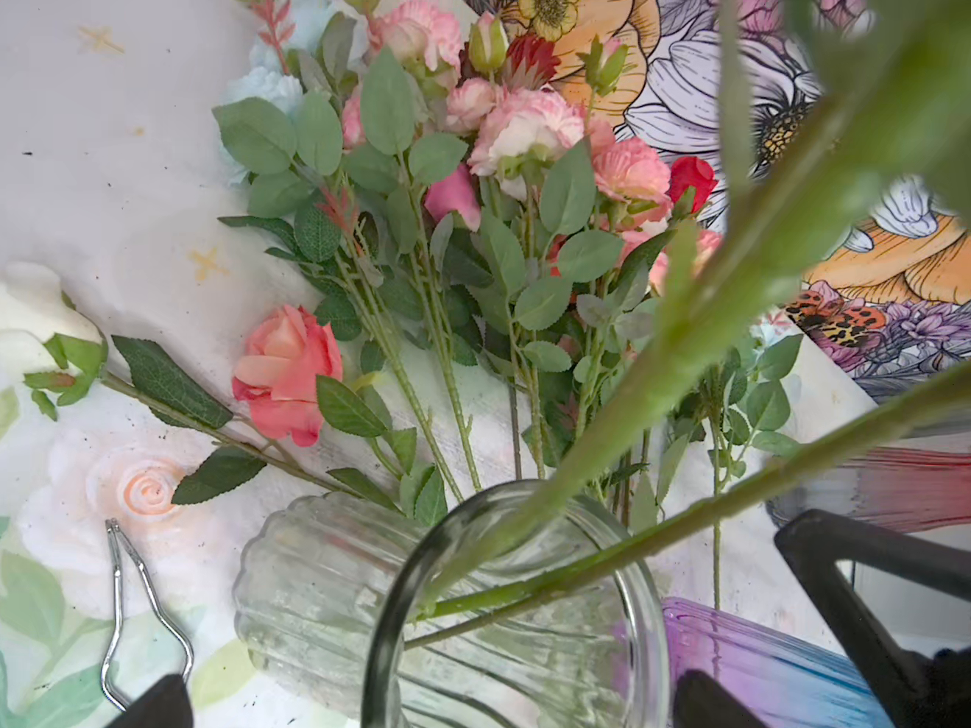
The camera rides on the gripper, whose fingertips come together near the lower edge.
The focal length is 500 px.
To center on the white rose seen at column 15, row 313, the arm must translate left.
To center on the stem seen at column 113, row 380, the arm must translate left.
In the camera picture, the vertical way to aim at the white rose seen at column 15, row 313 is up.
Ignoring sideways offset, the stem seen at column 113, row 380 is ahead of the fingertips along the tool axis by 17.6 cm.
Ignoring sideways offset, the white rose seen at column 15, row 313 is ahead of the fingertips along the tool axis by 15.1 cm.
